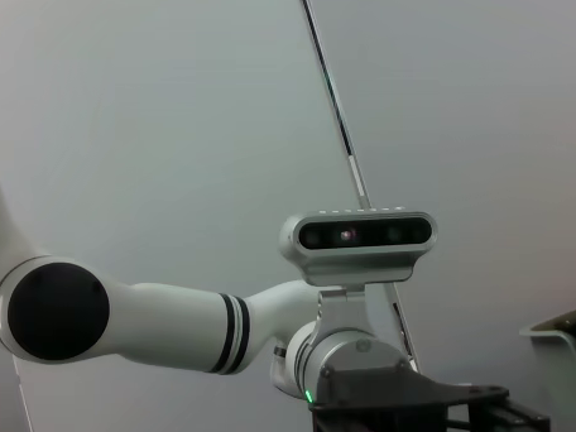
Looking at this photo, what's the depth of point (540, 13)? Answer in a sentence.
The camera is 717 mm from point (540, 13).
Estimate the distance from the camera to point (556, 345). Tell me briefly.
549 mm, roughly.
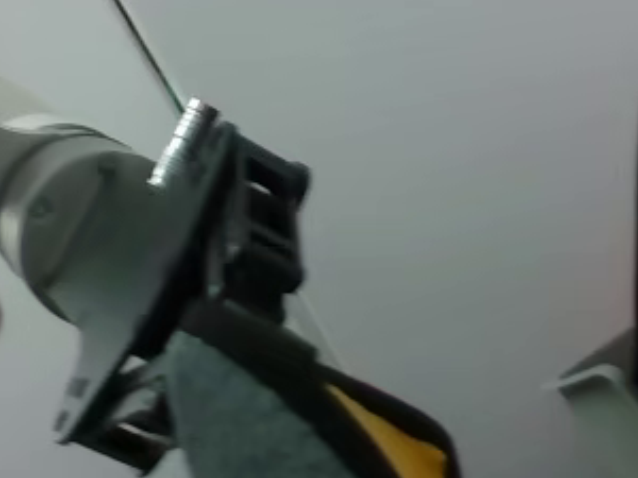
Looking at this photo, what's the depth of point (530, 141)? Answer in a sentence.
The camera is 782 mm from point (530, 141).
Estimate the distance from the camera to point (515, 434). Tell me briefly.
760 mm, roughly.
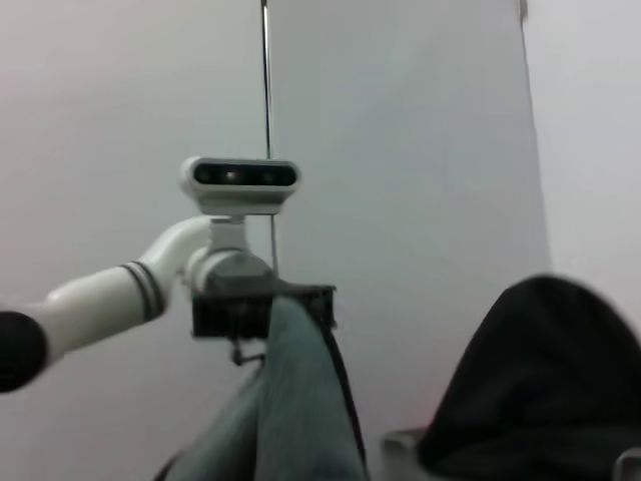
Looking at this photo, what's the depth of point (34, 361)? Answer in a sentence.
The camera is 415 mm from point (34, 361).
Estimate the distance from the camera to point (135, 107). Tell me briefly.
771 mm, roughly.
